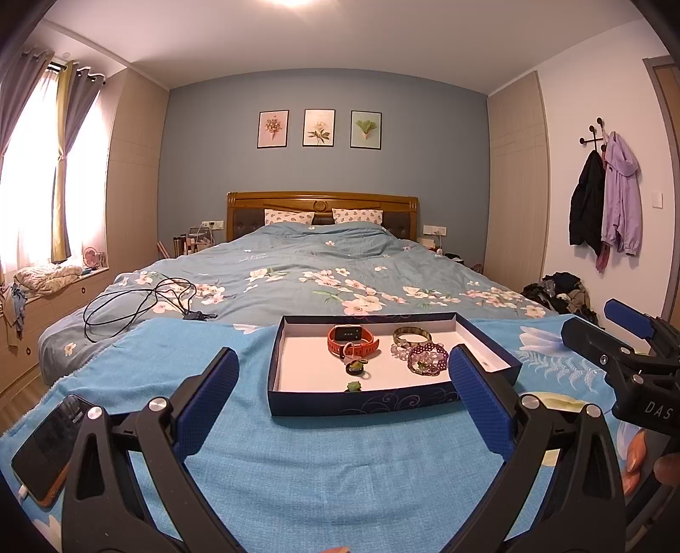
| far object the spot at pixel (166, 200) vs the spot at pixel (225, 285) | spot at pixel (166, 200) |
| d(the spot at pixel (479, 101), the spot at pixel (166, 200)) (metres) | 3.6 |
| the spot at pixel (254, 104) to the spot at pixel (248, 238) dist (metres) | 1.5 |
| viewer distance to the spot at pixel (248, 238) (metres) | 1.8 |
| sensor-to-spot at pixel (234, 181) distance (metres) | 2.3 |
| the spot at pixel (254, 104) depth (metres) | 2.1 |
